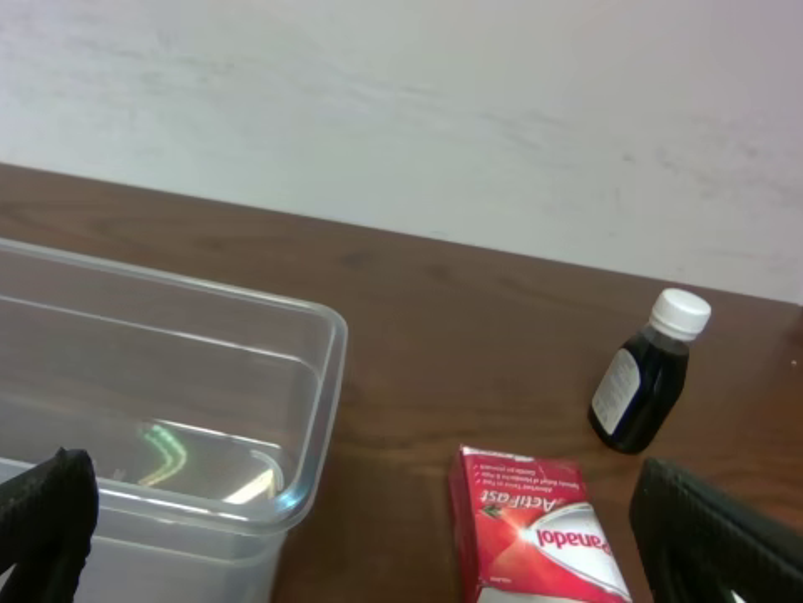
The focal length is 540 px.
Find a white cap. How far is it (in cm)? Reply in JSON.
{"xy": [681, 309], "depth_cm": 32.7}
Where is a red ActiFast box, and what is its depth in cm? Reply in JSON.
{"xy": [532, 546], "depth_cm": 24.8}
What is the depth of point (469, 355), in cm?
43.4
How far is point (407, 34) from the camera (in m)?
0.514
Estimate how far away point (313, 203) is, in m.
0.601
